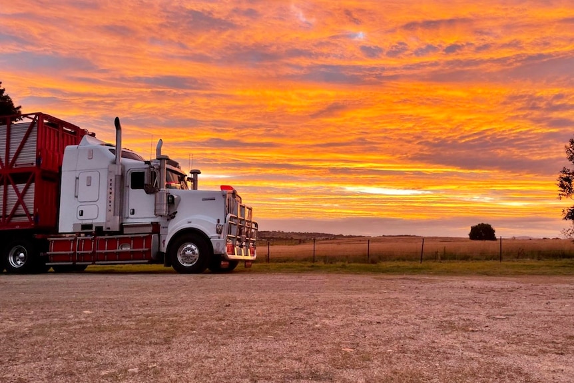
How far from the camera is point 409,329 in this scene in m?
6.50

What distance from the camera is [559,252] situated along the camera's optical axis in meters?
33.3

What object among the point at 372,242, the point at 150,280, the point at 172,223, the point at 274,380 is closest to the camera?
the point at 274,380

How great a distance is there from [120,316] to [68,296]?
3.05 m

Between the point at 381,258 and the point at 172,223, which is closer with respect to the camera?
the point at 172,223

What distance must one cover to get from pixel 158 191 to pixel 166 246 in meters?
1.76

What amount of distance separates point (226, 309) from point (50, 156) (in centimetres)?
1312

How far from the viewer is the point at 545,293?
1096 centimetres

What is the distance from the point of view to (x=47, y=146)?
18.4 meters

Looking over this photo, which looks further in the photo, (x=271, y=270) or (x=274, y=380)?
(x=271, y=270)

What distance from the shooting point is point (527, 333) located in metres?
6.38

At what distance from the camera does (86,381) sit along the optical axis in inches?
168

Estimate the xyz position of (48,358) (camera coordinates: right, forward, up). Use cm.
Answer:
(-225, 498, -158)

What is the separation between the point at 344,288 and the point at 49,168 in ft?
39.6

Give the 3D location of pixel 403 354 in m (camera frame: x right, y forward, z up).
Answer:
(1.15, 5.21, -1.61)

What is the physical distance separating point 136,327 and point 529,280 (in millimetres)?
12427

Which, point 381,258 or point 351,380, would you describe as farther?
point 381,258

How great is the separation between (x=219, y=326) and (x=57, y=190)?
13.7 meters

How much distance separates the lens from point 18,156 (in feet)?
59.8

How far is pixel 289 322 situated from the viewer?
6859 millimetres

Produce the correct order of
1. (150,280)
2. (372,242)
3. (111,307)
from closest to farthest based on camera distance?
(111,307) → (150,280) → (372,242)

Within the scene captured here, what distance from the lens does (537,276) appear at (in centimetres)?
1811

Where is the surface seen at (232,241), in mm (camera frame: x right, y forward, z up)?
(-1750, 16984, -1610)
